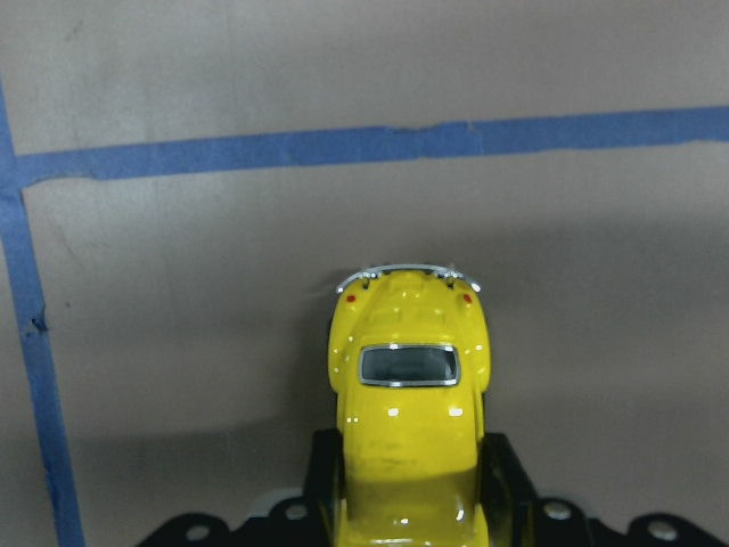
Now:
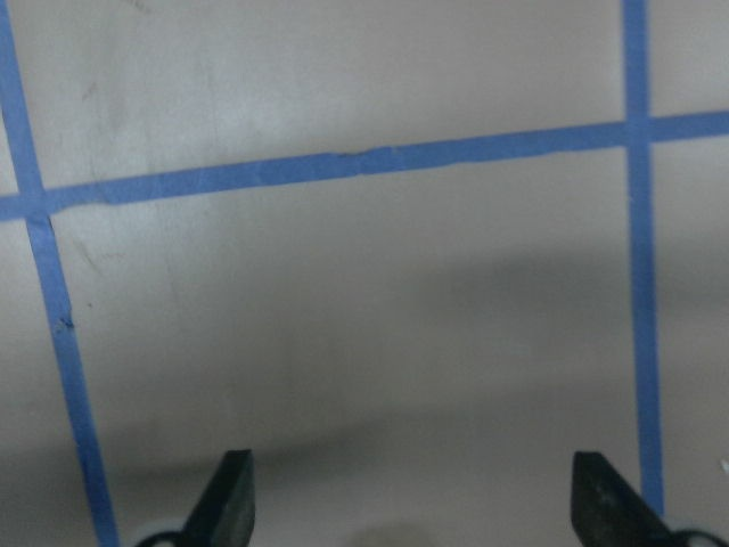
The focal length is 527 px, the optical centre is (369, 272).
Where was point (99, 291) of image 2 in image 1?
[80, 288]
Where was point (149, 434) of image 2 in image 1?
[135, 469]
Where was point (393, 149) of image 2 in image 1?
[468, 126]
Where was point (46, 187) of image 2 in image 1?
[17, 153]
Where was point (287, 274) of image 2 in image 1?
[317, 283]
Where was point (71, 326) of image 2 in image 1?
[43, 329]
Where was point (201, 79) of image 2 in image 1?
[218, 19]
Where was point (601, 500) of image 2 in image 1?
on the gripper
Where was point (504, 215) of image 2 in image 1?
[611, 224]
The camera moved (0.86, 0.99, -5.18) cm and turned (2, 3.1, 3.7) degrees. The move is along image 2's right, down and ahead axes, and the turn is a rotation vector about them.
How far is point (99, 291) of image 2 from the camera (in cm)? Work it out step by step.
Same point in image 1: (80, 288)
Lens distortion: small
Corrected for the turn = (80, 288) rotated by (-2, -3.1, -3.7) degrees = (43, 327)
Disparity in x = 43 - 99 = -56 px
Pixels from centre = 43 - 369 = -326 px
Depth = (focal length * move right - pixels from centre * move ahead) / disparity = (527 * 0.86 - (-326) * (-5.18)) / (-56) = (453.22 - 1688.68) / (-56) = -1235.46 / (-56) = 22.1 cm
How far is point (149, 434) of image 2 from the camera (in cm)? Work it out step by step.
Same point in image 1: (135, 469)
Lens distortion: small
Corrected for the turn = (135, 469) rotated by (-2, -3.1, -3.7) degrees = (111, 512)
Disparity in y = 512 - 434 = 78 px
Pixels from centre = 512 - 272 = 240 px
Depth = (focal length * move down - pixels from centre * move ahead) / disparity = (527 * 0.99 - 240 * (-5.18)) / 78 = (521.73 - (-1243.2)) / 78 = 1764.93 / 78 = 22.6 cm
